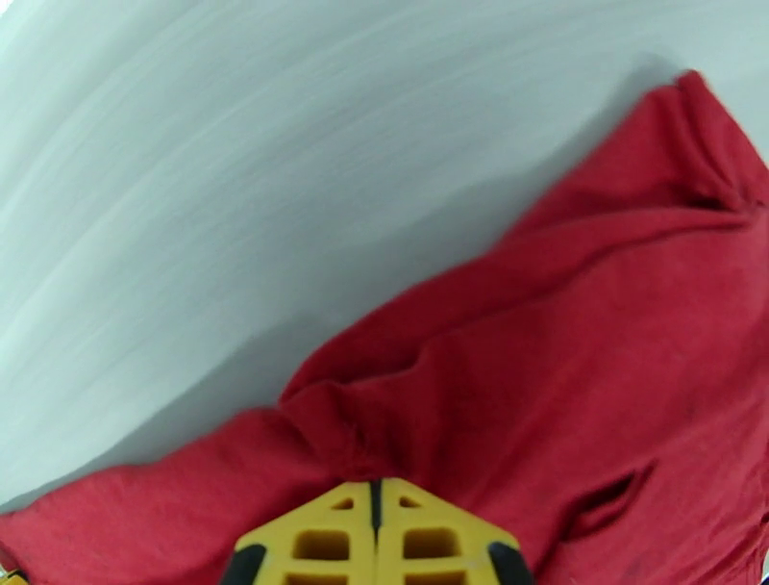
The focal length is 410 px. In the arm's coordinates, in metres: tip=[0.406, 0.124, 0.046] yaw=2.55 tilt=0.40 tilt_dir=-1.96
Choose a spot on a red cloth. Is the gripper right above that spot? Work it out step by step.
Red cloth: at (570, 385)
Going straight down, the gripper lands at: (398, 467)
Gap right in the picture ≈ 0.050 m
Gap up in the picture ≈ 0.021 m
Picture right, in the arm's axes = (cos(yaw), sin(yaw)) = (cos(2.55), sin(2.55)) = (-0.830, 0.558)
Picture up, in the arm's axes = (-sin(yaw), cos(yaw)) = (-0.558, -0.830)
Move = gap right · picture right + gap up · picture up = 0.050 · (-0.830, 0.558) + 0.021 · (-0.558, -0.830) = (-0.053, 0.010) m
New position = tip + move = (0.406, 0.124) + (-0.053, 0.010) = (0.353, 0.134) m
Distance to move = √((-0.053)² + 0.010²) = 0.054 m
Lined up (within 0.02 m)? 0.054 ≥ 0.02, so no
